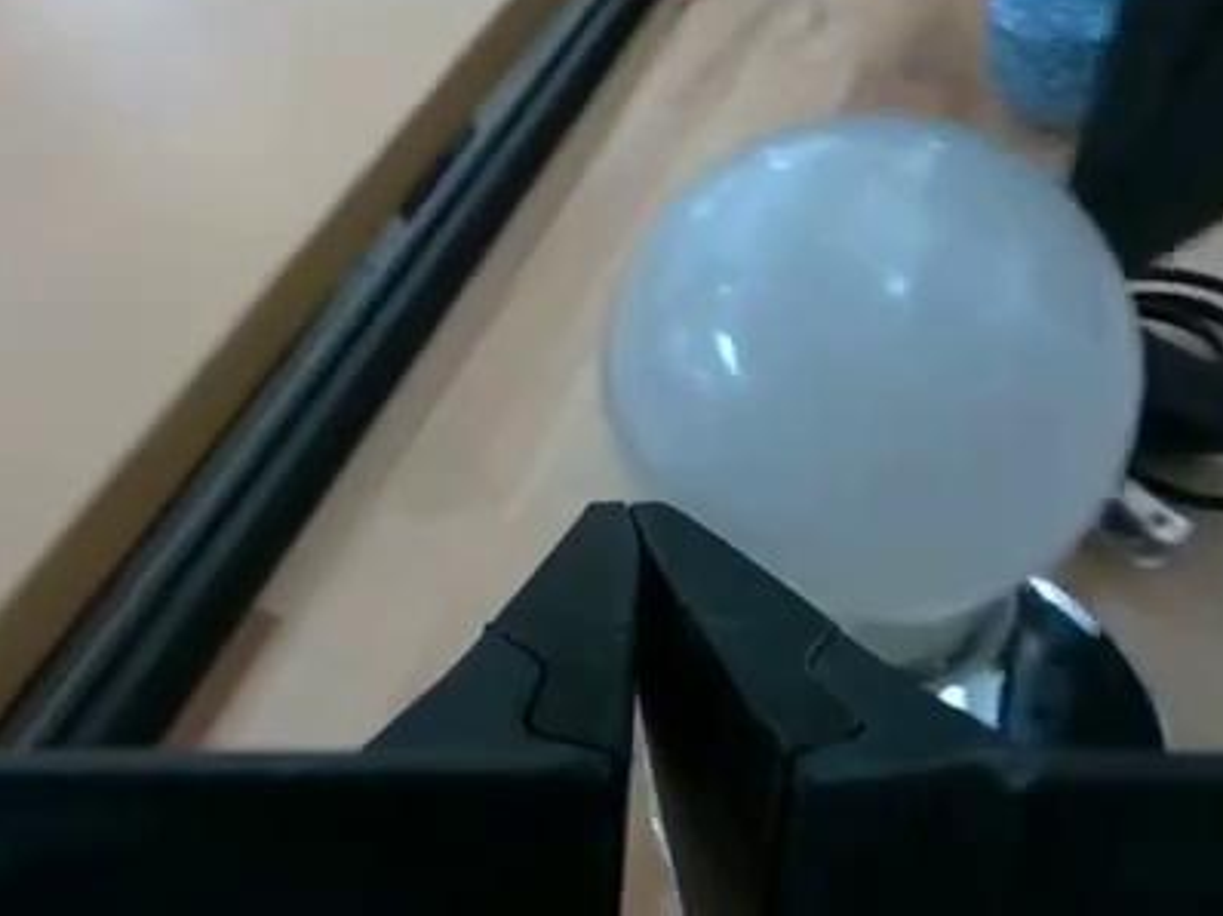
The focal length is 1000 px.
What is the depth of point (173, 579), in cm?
27.3
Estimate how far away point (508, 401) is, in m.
0.30
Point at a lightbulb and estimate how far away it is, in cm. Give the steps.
Position in the image: (874, 351)
Edge pixels: (673, 207), (1099, 510)
Size in pixels = √((1099 - 673)² + (510 - 207)²) = 523 px
Physical size ≈ 6.1 cm
Distance = focal length × physical size / size in pixels = 1000 × 6.1 / 523 = 11.7 cm
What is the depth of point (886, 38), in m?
0.38
